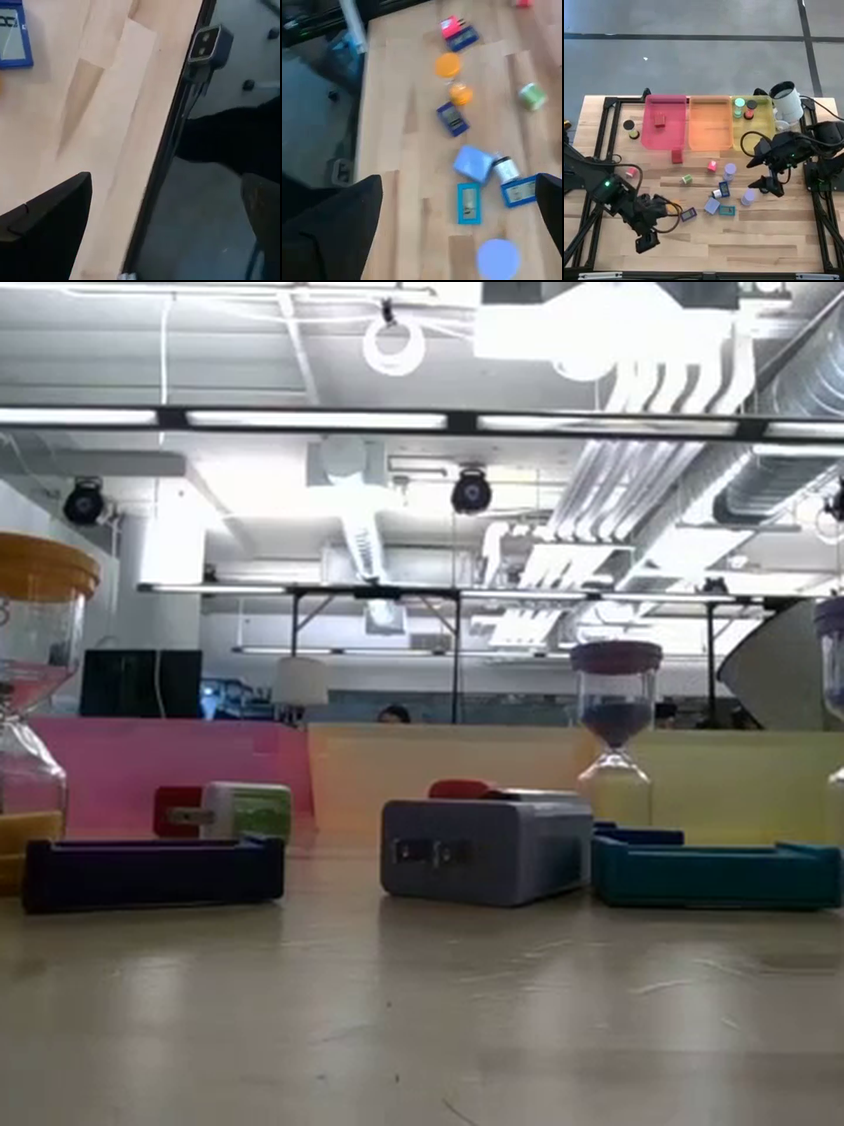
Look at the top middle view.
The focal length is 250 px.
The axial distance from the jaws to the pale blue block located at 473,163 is 26.4 centimetres.
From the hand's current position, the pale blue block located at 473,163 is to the right.
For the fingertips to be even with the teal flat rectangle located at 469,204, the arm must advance 23.7 centimetres.
